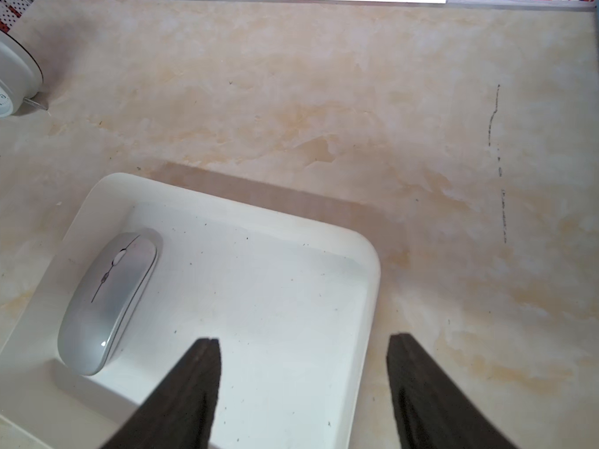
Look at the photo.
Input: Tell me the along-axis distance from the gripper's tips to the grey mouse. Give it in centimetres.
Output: 13.0
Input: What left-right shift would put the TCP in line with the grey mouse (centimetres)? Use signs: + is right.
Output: -15.9
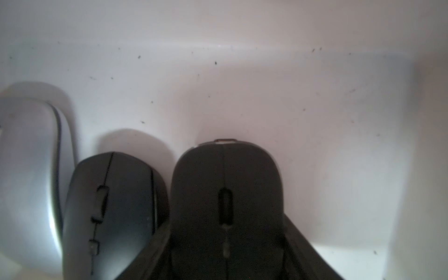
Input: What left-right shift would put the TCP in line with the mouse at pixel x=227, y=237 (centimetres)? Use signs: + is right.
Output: +0.1
